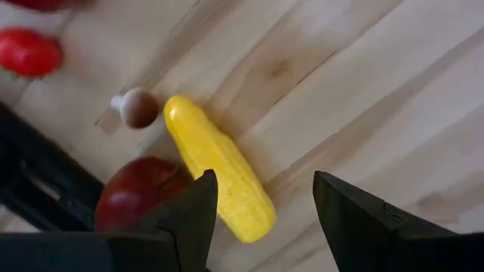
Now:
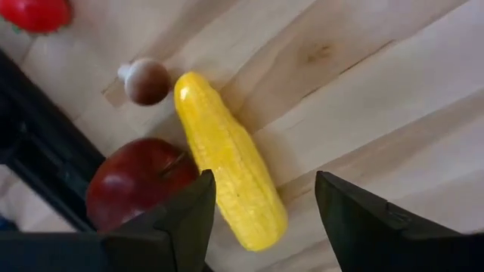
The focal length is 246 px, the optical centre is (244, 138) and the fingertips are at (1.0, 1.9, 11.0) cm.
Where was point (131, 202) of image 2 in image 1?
[137, 214]
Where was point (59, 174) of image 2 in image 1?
[61, 204]
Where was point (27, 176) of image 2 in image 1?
[26, 211]
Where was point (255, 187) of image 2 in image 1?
[244, 184]
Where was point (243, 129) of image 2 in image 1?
[227, 138]
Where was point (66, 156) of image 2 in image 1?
[65, 185]
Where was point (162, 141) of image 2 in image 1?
[156, 159]
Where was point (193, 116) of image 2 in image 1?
[183, 132]
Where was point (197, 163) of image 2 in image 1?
[191, 171]
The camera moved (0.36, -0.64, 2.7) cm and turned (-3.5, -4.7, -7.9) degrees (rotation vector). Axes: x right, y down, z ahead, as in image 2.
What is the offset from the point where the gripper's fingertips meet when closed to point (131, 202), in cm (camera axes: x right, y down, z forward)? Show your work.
In image 1: (137, 214)
Lens distortion: small
With the camera's turn undone = (137, 214) rotated by (3.5, 4.7, 7.9) degrees = (154, 182)
Disparity in x = 154 - 131 = 23 px
Pixels from centre = 154 - 244 = -90 px
Depth = (focal length * move right - pixels from centre * move ahead) / disparity = (246 * 0.36 - (-90) * 2.7) / 23 = (88.56 - (-243)) / 23 = 331.56 / 23 = 14.4 cm
Right of the camera = (x - centre x) * depth / focal length = (131 - 244) * 14.4 / 246 = -6.6 cm
Down from the camera = (y - centre y) * depth / focal length = (202 - 138) * 14.4 / 246 = 3.7 cm
From the fingertips = (right, down, depth) - fingertips = (-6.6, 3.7, 14.4) - (1.0, 1.9, 11.0) = (-7.6, 1.8, 3.4) cm
Between the fingers? no
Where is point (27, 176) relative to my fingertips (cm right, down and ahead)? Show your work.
In image 1: (26, 211)
Lens distortion: small
With the camera's turn undone = (26, 211) rotated by (3.5, 4.7, 7.9) degrees = (56, 164)
Disparity in x = 56 - 27 = 29 px
Pixels from centre = 56 - 244 = -188 px
Depth = (focal length * move right - pixels from centre * move ahead) / disparity = (246 * 0.36 - (-188) * 2.7) / 29 = (88.56 - (-507.6)) / 29 = 596.16 / 29 = 20.6 cm
Right of the camera ≈ -18.4 cm
Down from the camera ≈ 3.2 cm
From the fingertips = (right, down, depth) - fingertips = (-18.4, 3.2, 20.6) - (1.0, 1.9, 11.0) = (-19.4, 1.3, 9.6) cm
Between the fingers? no
